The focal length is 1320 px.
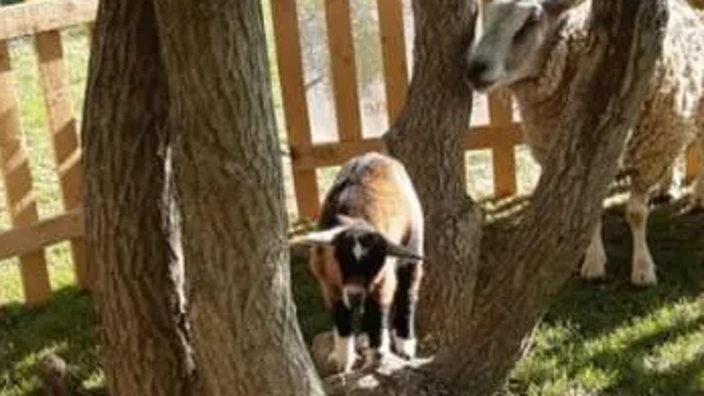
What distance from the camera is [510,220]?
7.07 metres

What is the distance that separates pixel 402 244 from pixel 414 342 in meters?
0.44

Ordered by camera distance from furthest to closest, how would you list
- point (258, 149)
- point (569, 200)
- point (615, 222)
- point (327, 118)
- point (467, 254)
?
point (327, 118), point (615, 222), point (467, 254), point (569, 200), point (258, 149)

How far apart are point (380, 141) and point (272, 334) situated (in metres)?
3.62

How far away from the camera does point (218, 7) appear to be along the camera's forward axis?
123 inches

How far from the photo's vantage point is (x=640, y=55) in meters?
4.27

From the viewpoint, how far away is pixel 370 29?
10.4 m

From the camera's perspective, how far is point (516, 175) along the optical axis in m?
7.64

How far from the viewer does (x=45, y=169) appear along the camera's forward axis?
8042 millimetres

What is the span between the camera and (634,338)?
5521mm

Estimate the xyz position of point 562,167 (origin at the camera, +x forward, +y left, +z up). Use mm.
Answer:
(4499, -716, 102)

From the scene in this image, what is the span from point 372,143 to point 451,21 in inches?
59.2

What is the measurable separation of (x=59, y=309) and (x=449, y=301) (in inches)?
76.7

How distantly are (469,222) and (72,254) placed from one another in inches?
86.4

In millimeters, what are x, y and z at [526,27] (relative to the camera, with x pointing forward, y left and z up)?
(5889, -770, 750)

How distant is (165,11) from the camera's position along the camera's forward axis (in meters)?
3.14

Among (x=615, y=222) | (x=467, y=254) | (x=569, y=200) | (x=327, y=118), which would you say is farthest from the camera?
(x=327, y=118)

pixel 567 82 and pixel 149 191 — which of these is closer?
pixel 149 191

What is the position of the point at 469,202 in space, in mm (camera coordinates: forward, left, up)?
(5690, -505, -19)

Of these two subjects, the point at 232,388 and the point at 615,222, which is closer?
the point at 232,388

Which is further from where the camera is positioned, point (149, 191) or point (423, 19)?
point (423, 19)

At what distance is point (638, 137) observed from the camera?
6.23 meters

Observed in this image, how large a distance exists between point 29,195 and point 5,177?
6.5 inches
